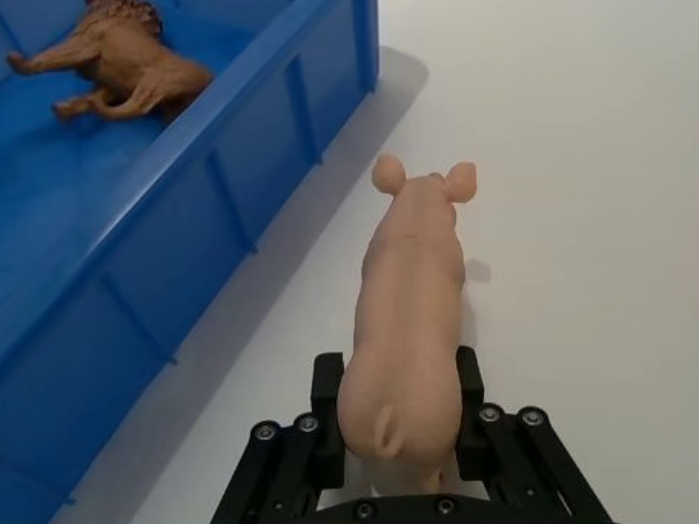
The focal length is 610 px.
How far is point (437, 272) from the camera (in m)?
0.159
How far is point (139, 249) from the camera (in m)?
0.158
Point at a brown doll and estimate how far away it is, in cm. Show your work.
Pixel: (114, 49)
Edge pixels: (57, 114), (161, 27)
Size in the image = sqrt((161 - 57)^2 + (114 - 27)^2) = 136 px
Actual size: about 6.1 cm
Depth = focal length * actual size / size in the image = 610 * 6.1 / 136 = 27.4 cm
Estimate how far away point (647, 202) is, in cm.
22.6
